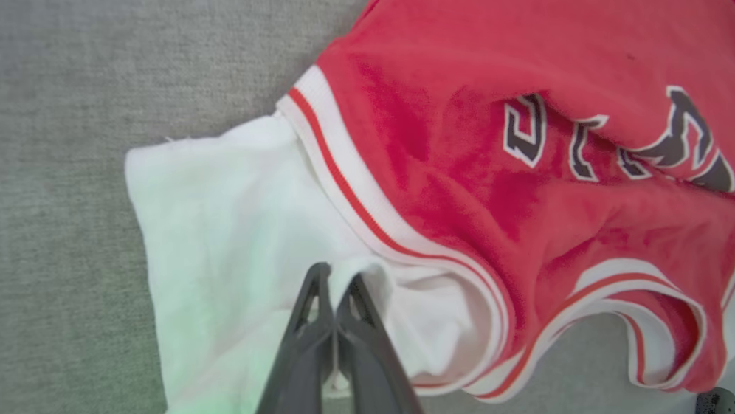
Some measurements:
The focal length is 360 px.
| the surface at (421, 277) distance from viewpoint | 12.4 cm |
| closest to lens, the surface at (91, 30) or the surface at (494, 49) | the surface at (91, 30) |
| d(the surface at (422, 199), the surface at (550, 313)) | 7.7 cm |
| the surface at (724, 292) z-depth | 23.6 cm |
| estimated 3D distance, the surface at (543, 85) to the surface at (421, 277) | 8.6 cm |
